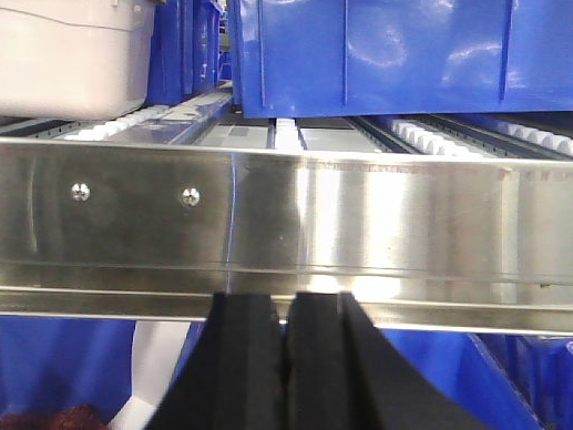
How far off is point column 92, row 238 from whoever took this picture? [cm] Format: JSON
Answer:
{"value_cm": 28.2}
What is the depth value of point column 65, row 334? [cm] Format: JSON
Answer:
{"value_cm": 86.5}
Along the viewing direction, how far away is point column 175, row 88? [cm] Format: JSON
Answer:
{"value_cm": 71.2}
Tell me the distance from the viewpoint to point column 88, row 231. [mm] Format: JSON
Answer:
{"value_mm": 281}
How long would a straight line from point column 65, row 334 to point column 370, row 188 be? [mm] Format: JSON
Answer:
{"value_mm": 732}
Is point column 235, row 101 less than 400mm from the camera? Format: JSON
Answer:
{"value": false}
